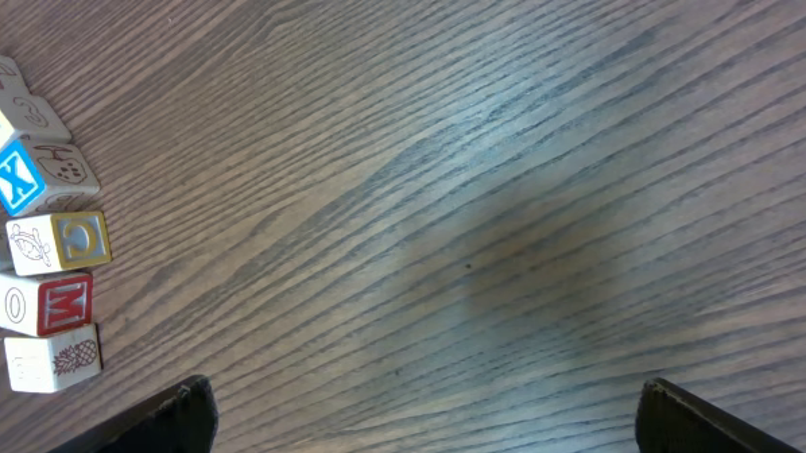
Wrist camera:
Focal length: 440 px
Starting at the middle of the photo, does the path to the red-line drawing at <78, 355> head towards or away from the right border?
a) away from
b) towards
a

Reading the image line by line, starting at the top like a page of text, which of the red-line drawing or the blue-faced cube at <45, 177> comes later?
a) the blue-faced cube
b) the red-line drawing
b

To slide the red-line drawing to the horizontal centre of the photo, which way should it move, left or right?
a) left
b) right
b

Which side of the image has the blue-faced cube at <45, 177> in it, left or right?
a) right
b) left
b

